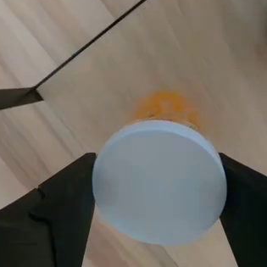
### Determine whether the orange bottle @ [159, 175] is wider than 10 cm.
no

